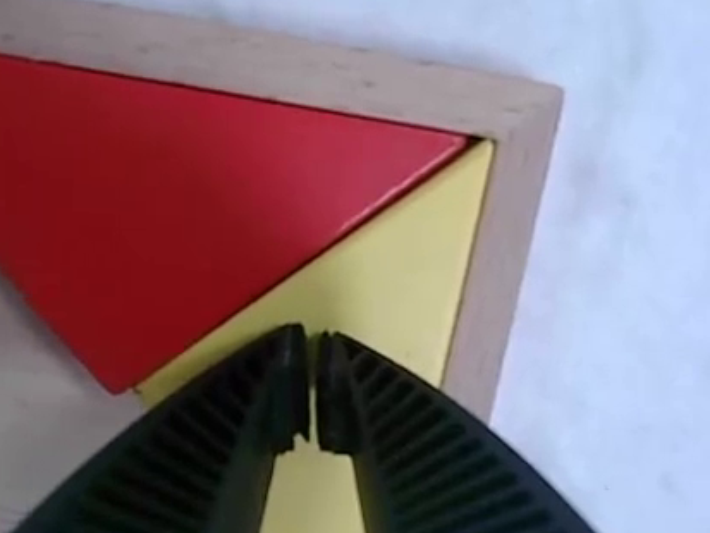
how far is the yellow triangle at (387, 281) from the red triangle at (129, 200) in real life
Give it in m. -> Approx. 0.043 metres
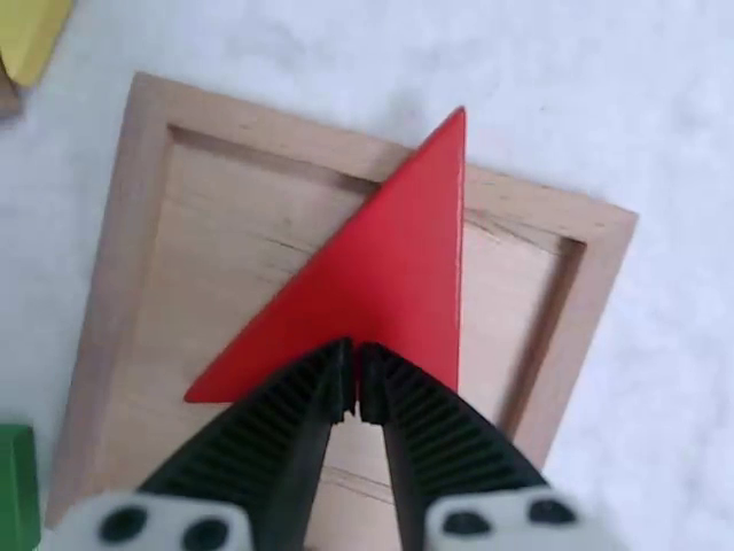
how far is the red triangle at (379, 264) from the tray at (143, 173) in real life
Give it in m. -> Approx. 0.061 metres
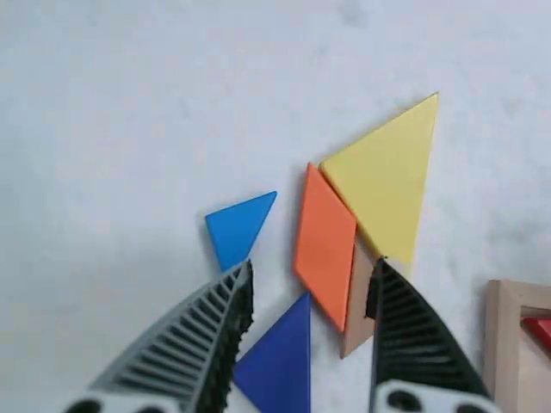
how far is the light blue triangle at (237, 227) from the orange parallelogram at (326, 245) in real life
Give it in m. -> Approx. 0.039 metres
